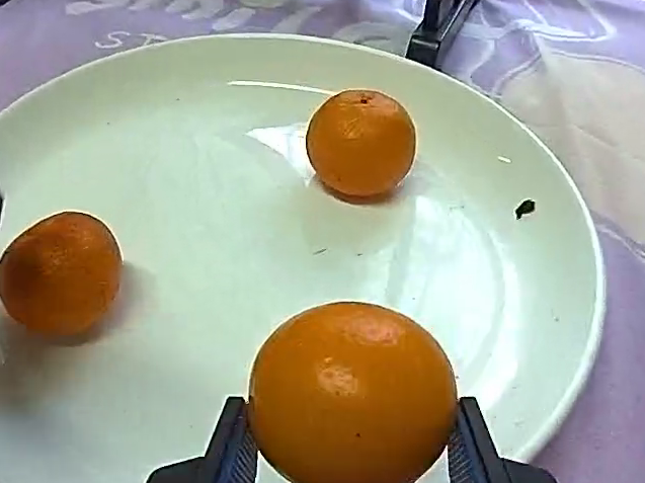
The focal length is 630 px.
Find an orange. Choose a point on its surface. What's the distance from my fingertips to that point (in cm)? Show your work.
Where the fingertips would meet: pixel (358, 429), depth ≈ 12.9 cm
Orange: pixel (353, 401), depth ≈ 10.3 cm
Ahead = object depth - fingertip depth = 10.3 - 12.9 = -2.6 cm
Right of the fingertips ≈ -0.1 cm
Down from the fingertips ≈ -1.3 cm
Straight-line distance = sqrt(ahead^2 + right^2 + down^2) = sqrt((-2.6)^2 + (-0.1)^2 + (-1.3)^2) = 2.9 cm
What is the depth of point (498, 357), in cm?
20.5
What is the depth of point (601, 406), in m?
0.204
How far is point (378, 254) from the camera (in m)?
0.240
